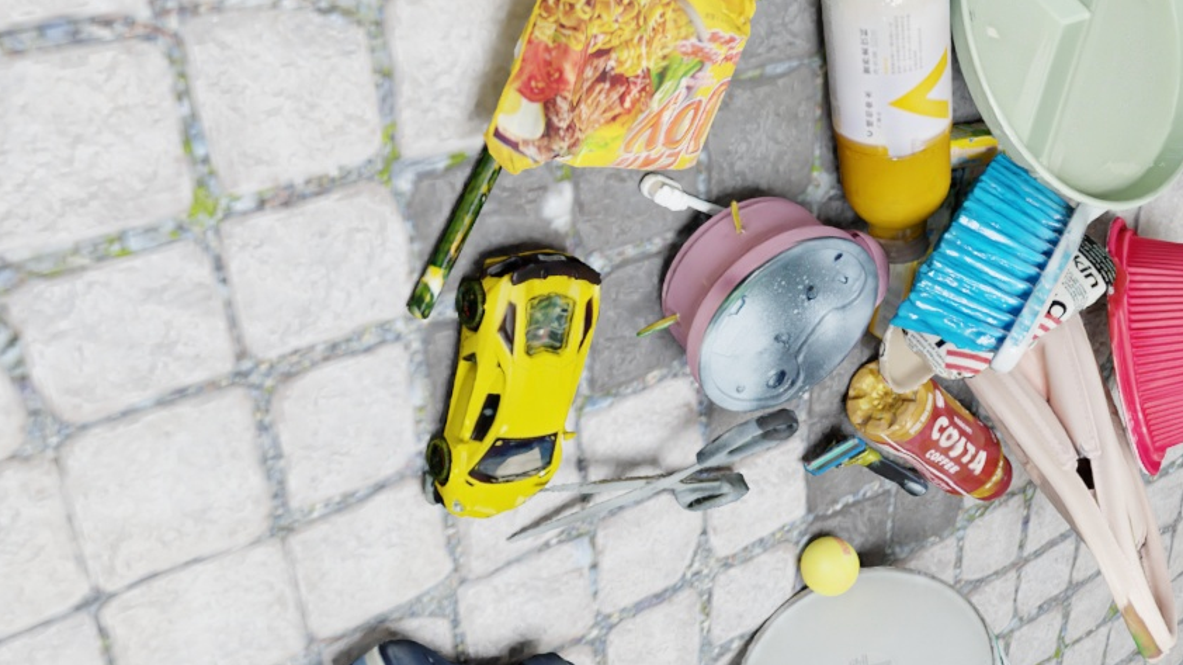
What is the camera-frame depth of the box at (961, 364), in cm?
81.5
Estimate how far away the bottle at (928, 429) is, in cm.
89.8
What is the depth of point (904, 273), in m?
0.814
